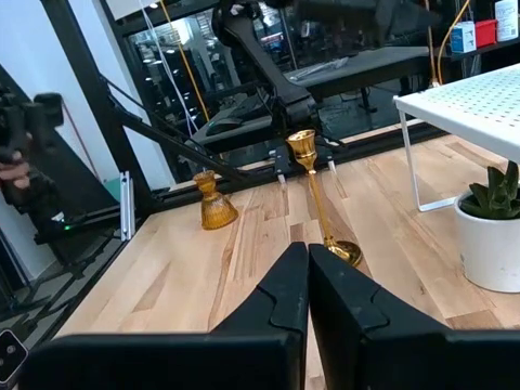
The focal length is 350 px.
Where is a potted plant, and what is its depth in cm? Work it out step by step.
Location: (504, 211)
Opposite edges: (500, 170), (513, 292)
Apparent size = √((513 - 500)² + (292 - 170)²) = 123 px
Physical size ≈ 10.9 cm
Distance from the camera = focal length × physical size / apparent size = 350 × 10.9 / 123 = 31.0 cm
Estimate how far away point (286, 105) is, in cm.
68.6
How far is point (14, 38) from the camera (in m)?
2.849
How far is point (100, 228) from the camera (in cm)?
80.2
